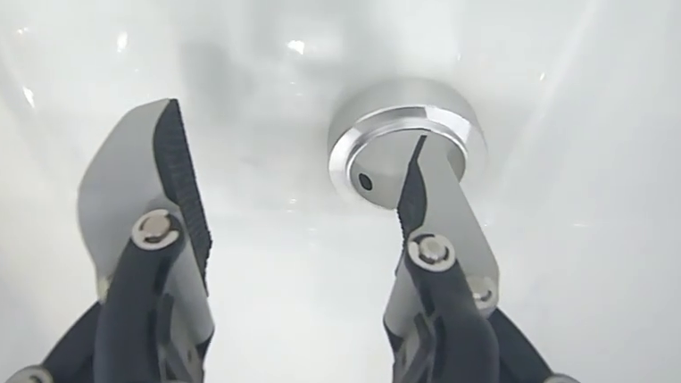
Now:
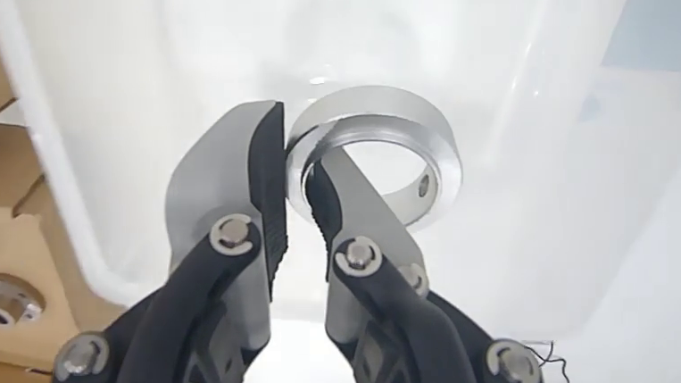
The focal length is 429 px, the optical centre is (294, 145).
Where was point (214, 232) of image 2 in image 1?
moved
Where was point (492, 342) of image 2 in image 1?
on the gripper
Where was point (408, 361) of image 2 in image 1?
on the gripper
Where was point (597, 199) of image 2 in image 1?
[626, 247]
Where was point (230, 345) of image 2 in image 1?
on the gripper
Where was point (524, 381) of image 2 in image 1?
on the gripper
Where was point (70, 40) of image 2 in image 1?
out of view
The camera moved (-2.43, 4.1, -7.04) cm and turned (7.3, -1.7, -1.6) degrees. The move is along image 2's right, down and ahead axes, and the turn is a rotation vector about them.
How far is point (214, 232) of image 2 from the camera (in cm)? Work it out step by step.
Same point in image 1: it moved, so can't triangulate
Estimated depth ≈ 8.6 cm
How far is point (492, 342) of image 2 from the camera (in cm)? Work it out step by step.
Same point in image 1: it moves with the camera, so can't triangulate
Estimated depth ≈ 7.7 cm
